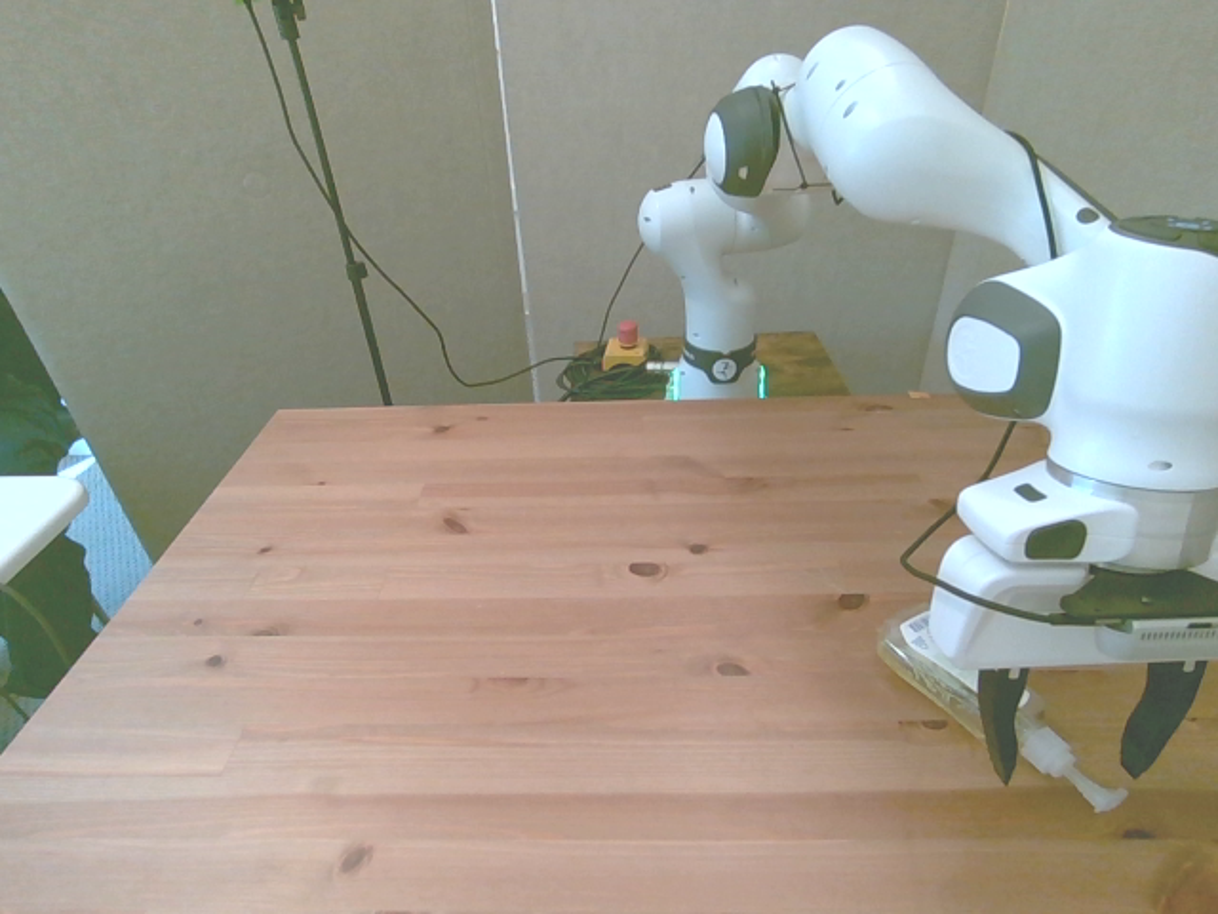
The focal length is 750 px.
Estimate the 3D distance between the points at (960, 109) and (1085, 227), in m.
0.130
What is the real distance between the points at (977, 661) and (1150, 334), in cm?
20.4
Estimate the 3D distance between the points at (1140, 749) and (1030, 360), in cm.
27.0
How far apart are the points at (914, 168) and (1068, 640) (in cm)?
35.8
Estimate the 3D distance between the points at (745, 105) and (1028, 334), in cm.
40.3
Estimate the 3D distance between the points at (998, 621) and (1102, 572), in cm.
6.2
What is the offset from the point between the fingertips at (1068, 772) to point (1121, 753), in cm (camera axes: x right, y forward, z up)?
3.9, 0.6, 1.0
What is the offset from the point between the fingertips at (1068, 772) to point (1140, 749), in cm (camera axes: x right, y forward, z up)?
3.9, -1.2, 2.0
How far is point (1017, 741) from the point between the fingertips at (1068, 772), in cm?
5.8
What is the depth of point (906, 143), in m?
0.569
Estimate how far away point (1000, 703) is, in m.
0.468
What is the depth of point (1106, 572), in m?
0.422
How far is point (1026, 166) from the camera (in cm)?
56.2
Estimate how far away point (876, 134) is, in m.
0.578
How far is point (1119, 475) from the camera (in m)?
0.395
